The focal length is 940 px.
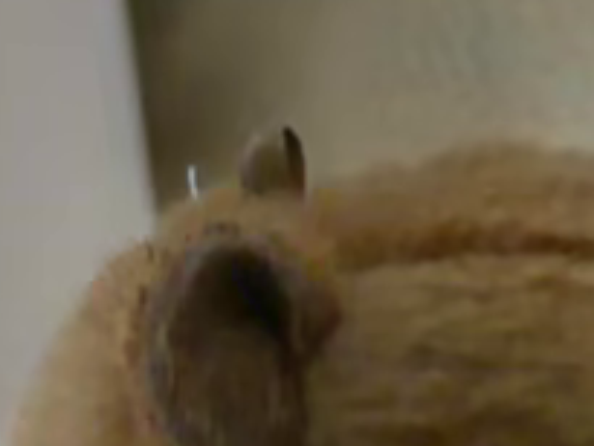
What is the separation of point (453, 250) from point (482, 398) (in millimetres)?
13

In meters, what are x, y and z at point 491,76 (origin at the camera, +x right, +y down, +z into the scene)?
(0.047, -0.034, 0.227)

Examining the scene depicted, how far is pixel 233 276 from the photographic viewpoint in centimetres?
6.7

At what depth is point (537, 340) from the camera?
0.063 m

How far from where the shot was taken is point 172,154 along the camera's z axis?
245 mm

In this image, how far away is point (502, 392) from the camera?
0.062 m

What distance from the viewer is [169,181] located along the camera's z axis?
246mm

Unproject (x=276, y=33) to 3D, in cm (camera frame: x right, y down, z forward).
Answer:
(-0.4, -4.5, 23.6)

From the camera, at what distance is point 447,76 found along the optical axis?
229 millimetres

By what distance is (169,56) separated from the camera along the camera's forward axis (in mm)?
242

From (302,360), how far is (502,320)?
1.4 cm

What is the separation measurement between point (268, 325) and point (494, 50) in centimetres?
17.4

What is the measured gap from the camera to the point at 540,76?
0.738 ft

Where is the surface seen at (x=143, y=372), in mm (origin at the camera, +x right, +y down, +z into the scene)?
(-11, 11, 66)

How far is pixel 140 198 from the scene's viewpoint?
23.6cm
